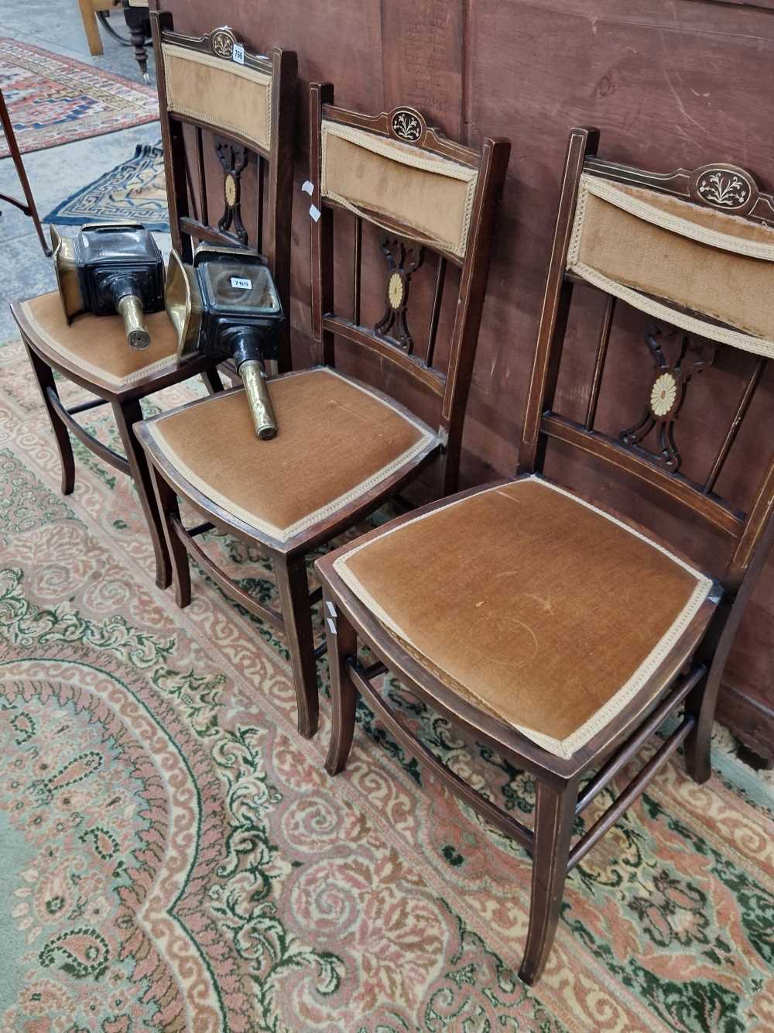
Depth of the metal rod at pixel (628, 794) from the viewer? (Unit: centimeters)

123.8 centimeters

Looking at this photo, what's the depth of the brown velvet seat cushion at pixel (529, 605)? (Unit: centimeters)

112.8 centimeters

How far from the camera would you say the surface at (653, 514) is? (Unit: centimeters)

139.3 centimeters

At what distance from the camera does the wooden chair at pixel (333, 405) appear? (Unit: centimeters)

144.8 centimeters

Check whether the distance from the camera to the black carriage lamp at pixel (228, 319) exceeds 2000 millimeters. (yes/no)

no

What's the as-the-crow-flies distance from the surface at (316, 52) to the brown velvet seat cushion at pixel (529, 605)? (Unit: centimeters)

86.5 centimeters

